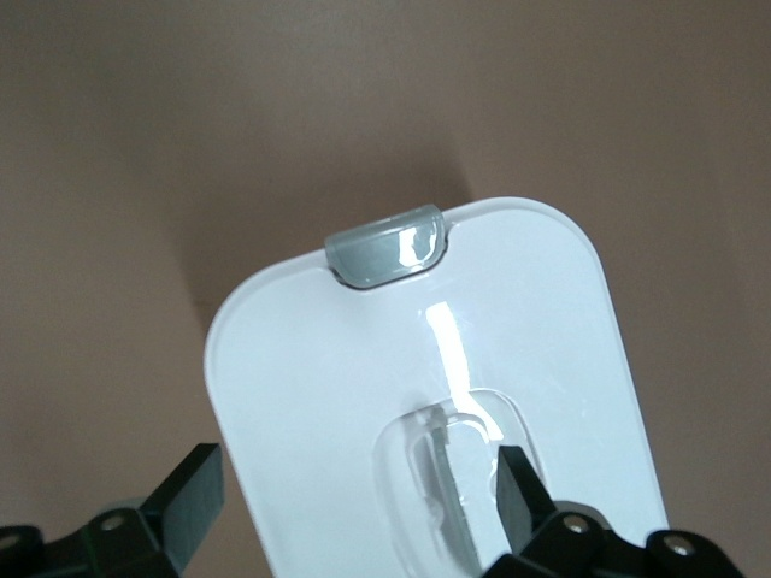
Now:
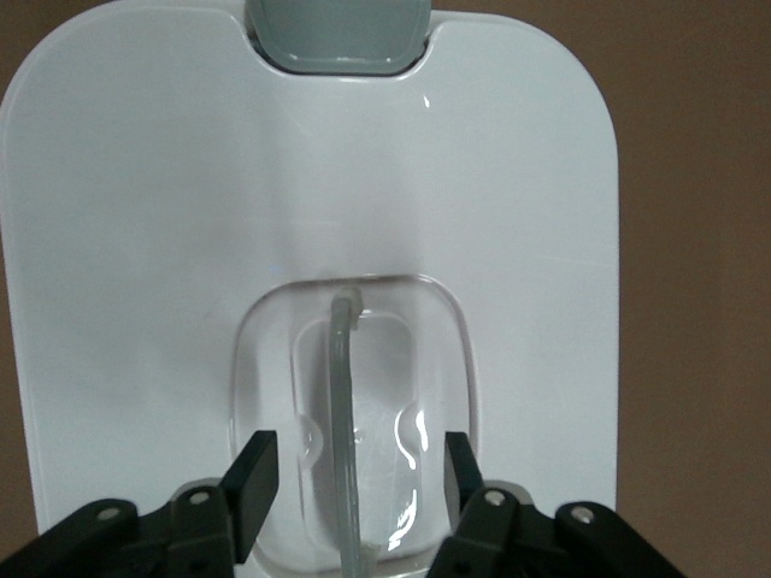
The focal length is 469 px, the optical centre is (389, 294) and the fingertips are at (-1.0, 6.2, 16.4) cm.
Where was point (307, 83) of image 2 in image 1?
[378, 292]
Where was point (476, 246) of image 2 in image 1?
[512, 359]
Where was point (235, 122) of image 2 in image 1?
[340, 330]
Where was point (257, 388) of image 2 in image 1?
[391, 486]
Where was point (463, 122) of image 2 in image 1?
[484, 282]
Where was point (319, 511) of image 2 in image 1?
[451, 553]
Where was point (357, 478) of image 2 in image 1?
[470, 527]
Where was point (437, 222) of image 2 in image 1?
[482, 351]
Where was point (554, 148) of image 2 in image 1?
[552, 279]
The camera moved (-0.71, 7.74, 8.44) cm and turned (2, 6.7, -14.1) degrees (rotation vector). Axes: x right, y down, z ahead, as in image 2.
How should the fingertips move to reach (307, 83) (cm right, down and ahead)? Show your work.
Match in image 1: (378, 292)
Lens distortion: small
Without the rotation = (378, 292) rotated by (-2, -6.7, 14.1) degrees = (322, 299)
Disparity in y = 299 - 83 = 216 px
Pixels from centre = 299 - 294 = 5 px
Depth = (focal length * move down - pixels from centre * move ahead) / disparity = (469 * 7.74 - 5 * 8.44) / 216 = (3630.06 - 42.2) / 216 = 3587.86 / 216 = 16.6 cm
Right of the camera = (x - centre x) * depth / focal length = (307 - 389) * 16.6 / 469 = -2.9 cm
Down from the camera = (y - centre y) * depth / focal length = (83 - 294) * 16.6 / 469 = -7.5 cm
From the fingertips = (right, down, depth) - fingertips = (-2.9, -7.5, 16.6) - (-1.0, 6.2, 16.4) = (-1.9, -13.7, 0.2) cm
Would the fingertips close on that exact spot? no
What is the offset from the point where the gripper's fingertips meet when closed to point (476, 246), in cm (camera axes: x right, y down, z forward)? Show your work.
Match in image 1: (512, 359)
Lens distortion: small
Without the rotation = (512, 359) rotated by (-2, -6.7, 14.1) degrees = (435, 395)
Disparity in y = 395 - 246 = 149 px
Pixels from centre = 395 - 294 = 101 px
Depth = (focal length * move down - pixels from centre * move ahead) / disparity = (469 * 7.74 - 101 * 8.44) / 149 = (3630.06 - 852.44) / 149 = 2777.62 / 149 = 18.6 cm
Right of the camera = (x - centre x) * depth / focal length = (476 - 389) * 18.6 / 469 = 3.5 cm
Down from the camera = (y - centre y) * depth / focal length = (246 - 294) * 18.6 / 469 = -1.9 cm
From the fingertips = (right, down, depth) - fingertips = (3.5, -1.9, 18.6) - (-1.0, 6.2, 16.4) = (4.5, -8.1, 2.2) cm
Would the fingertips close on that exact spot? no
